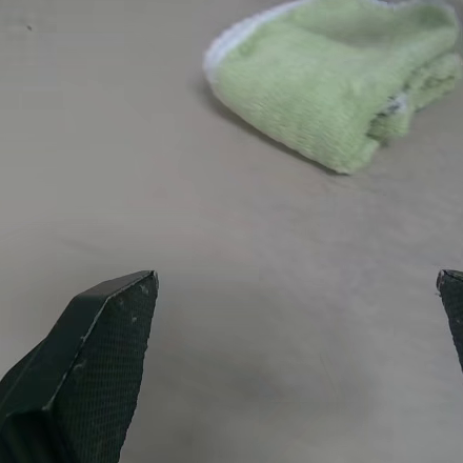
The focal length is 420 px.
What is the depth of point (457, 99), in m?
0.288
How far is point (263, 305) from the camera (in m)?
0.178
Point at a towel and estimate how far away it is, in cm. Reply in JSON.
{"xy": [329, 76], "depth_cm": 22.7}
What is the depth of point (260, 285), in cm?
18.4
